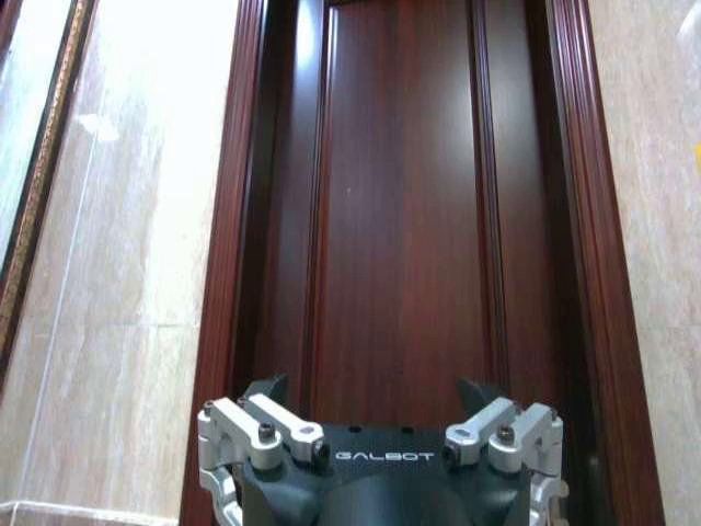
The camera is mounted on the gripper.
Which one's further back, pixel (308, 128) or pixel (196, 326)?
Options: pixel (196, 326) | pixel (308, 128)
pixel (308, 128)
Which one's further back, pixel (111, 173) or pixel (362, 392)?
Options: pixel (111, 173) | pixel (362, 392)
pixel (111, 173)
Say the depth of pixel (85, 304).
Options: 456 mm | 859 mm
859 mm
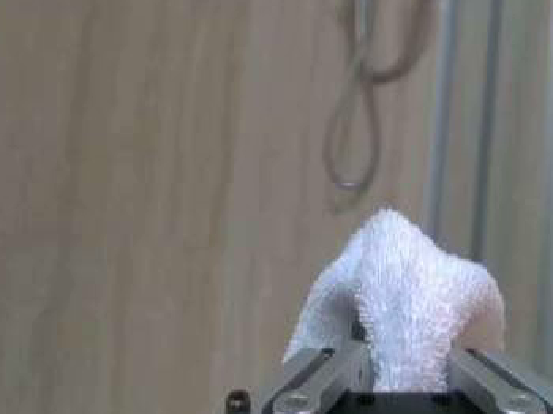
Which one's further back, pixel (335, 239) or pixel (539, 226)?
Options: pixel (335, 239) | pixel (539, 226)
pixel (335, 239)
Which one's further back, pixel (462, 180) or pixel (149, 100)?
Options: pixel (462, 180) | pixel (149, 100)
pixel (149, 100)
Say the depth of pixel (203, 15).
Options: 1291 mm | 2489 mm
1291 mm
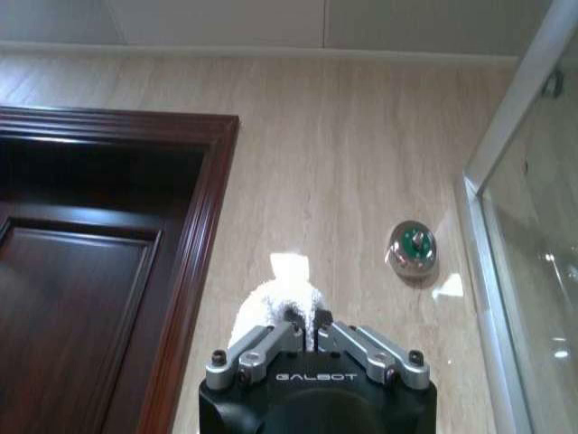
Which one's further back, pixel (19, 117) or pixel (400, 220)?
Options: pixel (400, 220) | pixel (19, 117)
pixel (19, 117)
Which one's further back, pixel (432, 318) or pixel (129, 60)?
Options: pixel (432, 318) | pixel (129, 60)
pixel (129, 60)
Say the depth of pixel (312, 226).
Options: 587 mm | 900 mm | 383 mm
587 mm
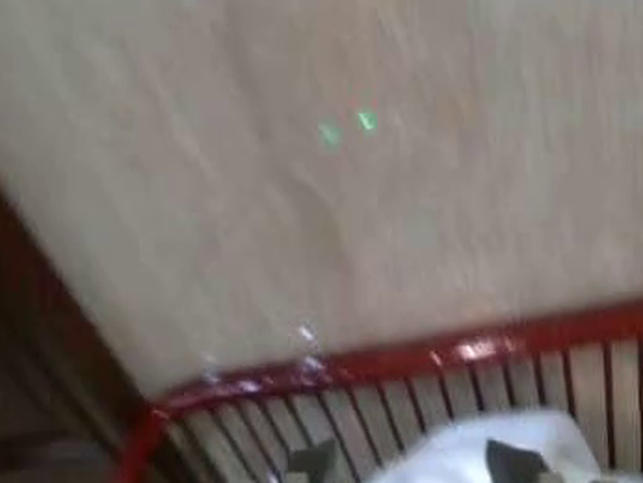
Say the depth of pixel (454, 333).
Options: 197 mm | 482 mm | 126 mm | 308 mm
308 mm
